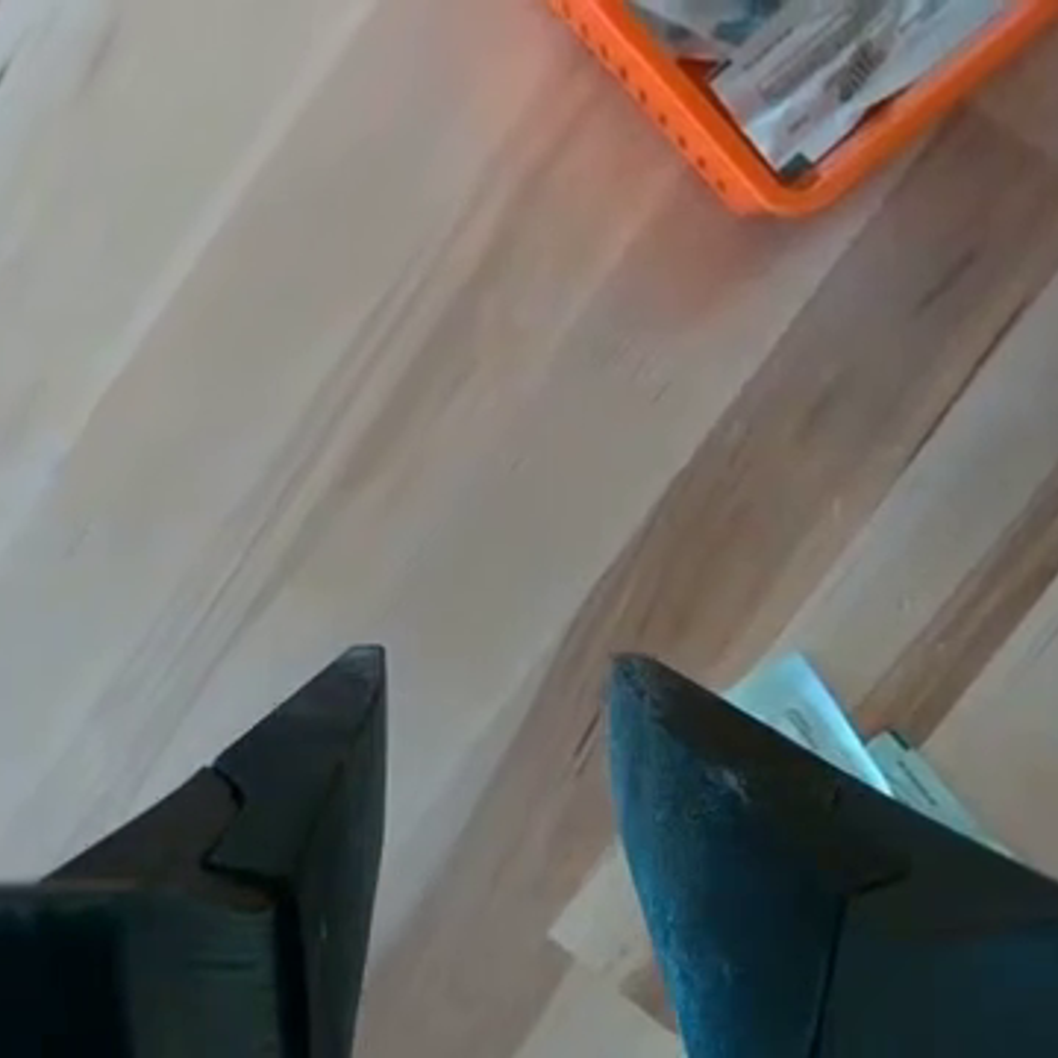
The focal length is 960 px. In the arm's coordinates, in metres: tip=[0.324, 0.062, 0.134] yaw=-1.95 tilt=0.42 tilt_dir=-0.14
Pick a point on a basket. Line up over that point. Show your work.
Basket: pixel (809, 107)
Going straight down, the gripper lands at: (524, 641)
Offset right in the picture: about 0.072 m
Offset up in the picture: about 0.131 m
Picture right, in the arm's axes = (cos(yaw), sin(yaw)) = (cos(-1.95), sin(-1.95)) = (-0.370, -0.929)
Picture up, in the arm's axes = (-sin(yaw), cos(yaw)) = (0.929, -0.370)
Move = offset right * picture right + offset up * picture up = 0.072 * (-0.370, -0.929) + 0.131 * (0.929, -0.370) = (0.095, -0.115) m
Goal = tip + move = (0.324, 0.062) + (0.095, -0.115) = (0.419, -0.053) m
Length of the move = sqrt(0.095^2 + (-0.115)^2) = 0.149 m
Lined up before the move (within 0.02 m)? 0.149 >= 0.02, so no
